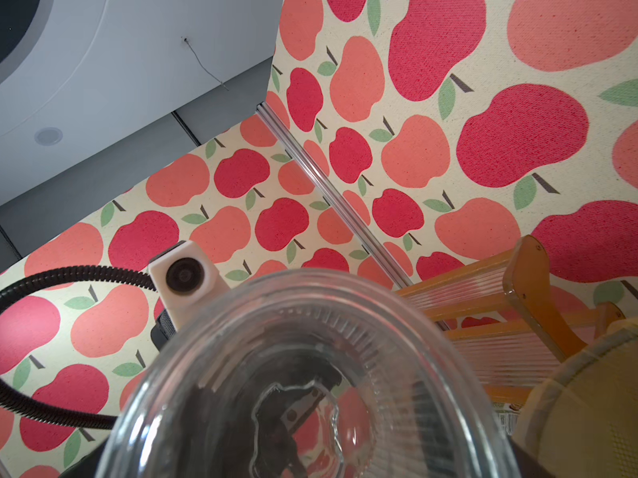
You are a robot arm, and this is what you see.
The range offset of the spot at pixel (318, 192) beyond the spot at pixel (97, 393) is thirty centimetres.
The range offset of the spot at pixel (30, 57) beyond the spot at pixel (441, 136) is sixty-three centimetres.
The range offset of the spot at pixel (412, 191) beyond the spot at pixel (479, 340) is sixteen centimetres.
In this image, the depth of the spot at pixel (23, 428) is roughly fifty-seven centimetres.
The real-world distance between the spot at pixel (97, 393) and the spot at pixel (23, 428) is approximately fifteen centimetres.
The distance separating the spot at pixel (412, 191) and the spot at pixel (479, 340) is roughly thirty-three centimetres.
